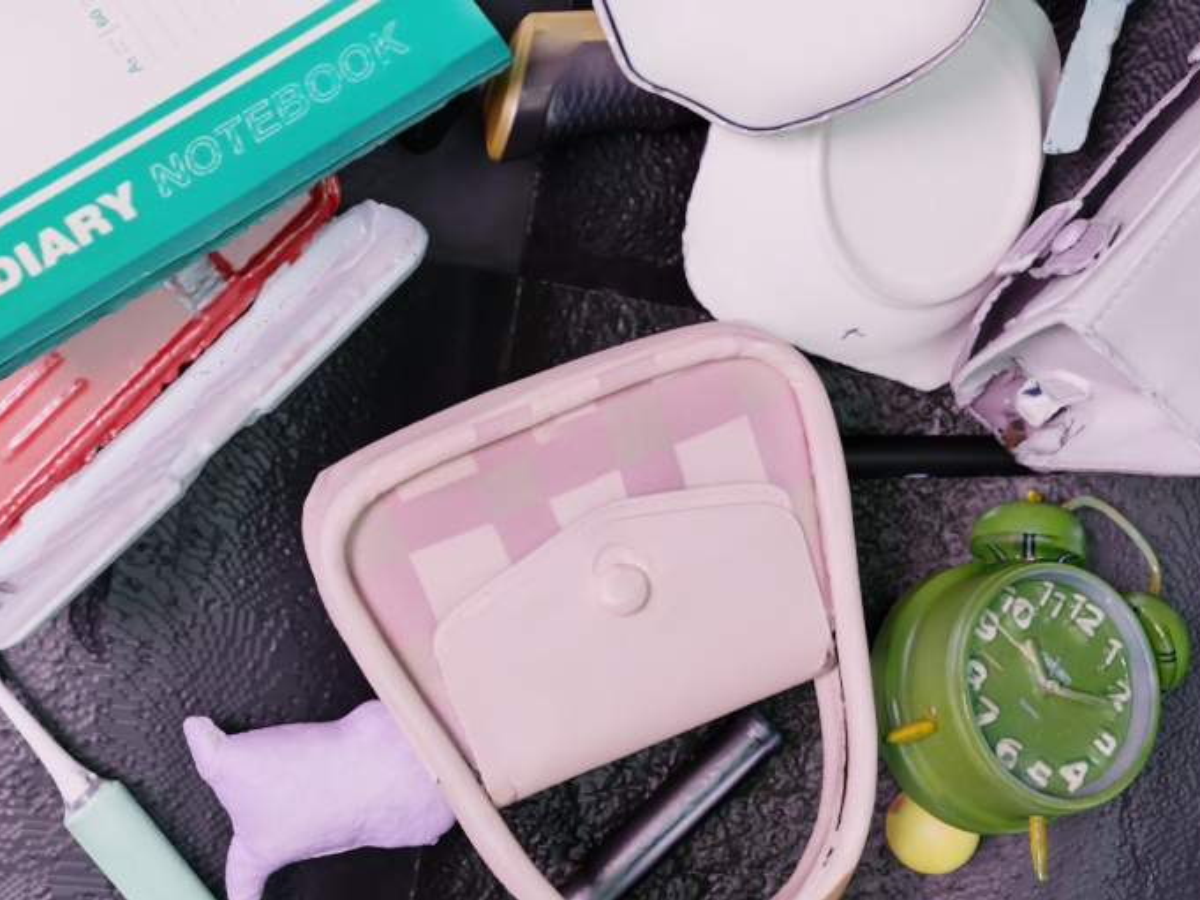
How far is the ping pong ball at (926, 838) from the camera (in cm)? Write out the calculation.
Edge pixels: (887, 808), (972, 856)
Real size ≈ 4.2 cm
Apparent size = √((972 − 887)² + (856 − 808)²) = 98 px
Focal length ≈ 1620 px
Distance from the camera = focal length × real size / apparent size = 1620 × 4.2 / 98 = 69.4 cm
